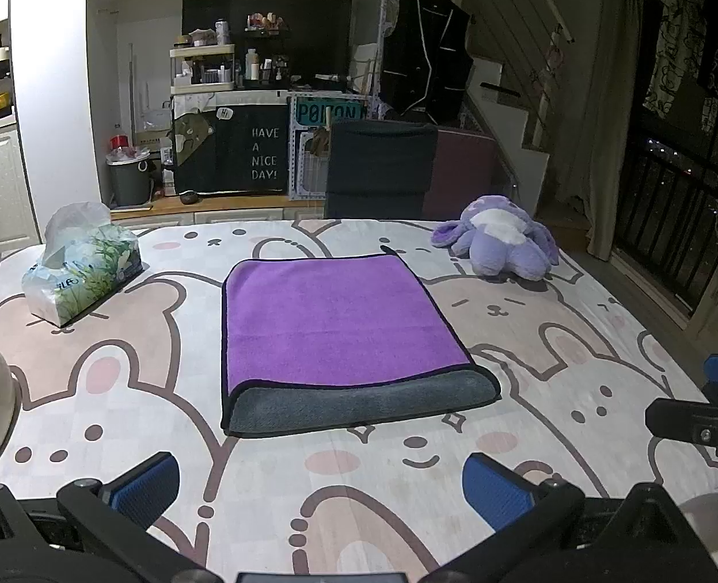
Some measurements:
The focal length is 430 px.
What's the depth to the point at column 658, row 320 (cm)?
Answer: About 224 cm.
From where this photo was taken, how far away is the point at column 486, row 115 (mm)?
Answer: About 2237 mm.
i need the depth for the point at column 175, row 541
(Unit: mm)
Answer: About 274 mm.
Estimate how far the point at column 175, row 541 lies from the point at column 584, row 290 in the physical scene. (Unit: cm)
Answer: About 75 cm.
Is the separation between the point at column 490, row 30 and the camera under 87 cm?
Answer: No.
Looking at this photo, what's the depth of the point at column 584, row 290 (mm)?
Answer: About 726 mm.
